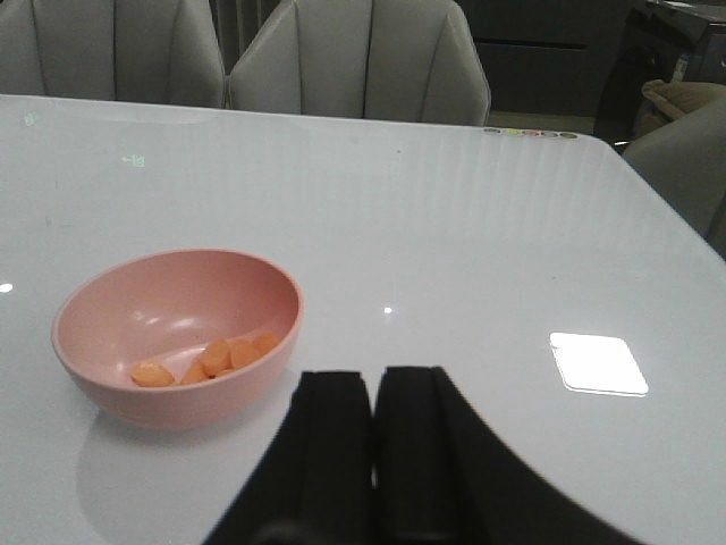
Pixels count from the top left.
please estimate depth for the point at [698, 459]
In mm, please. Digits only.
328

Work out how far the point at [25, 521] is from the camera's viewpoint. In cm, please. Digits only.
27

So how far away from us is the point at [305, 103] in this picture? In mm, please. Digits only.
1100

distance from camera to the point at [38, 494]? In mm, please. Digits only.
283

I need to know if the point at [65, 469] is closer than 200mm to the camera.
Nope.

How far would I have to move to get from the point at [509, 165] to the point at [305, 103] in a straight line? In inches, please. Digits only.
20

